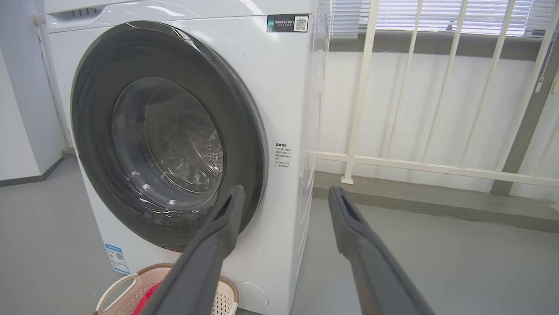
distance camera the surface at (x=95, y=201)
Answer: Maybe 57.1 cm.
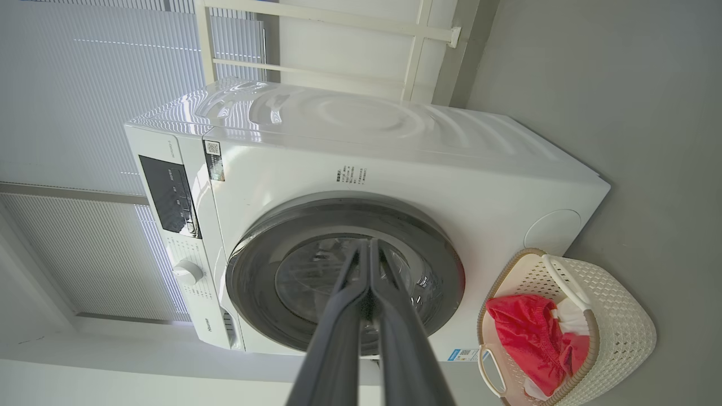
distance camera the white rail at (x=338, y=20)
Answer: Maybe 96.8 cm.
